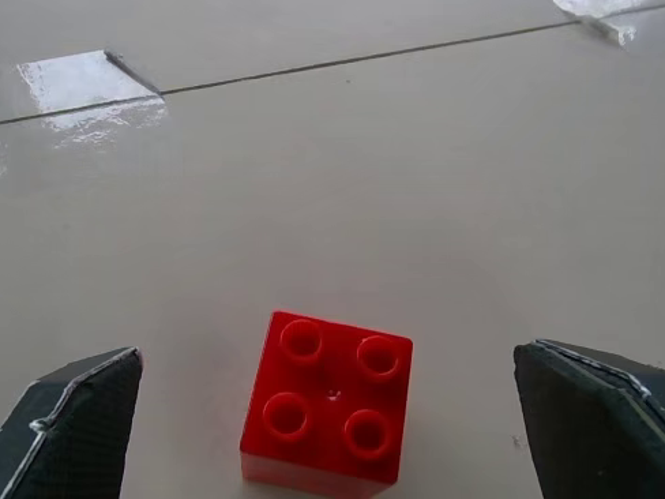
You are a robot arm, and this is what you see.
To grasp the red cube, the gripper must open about 3.1cm.
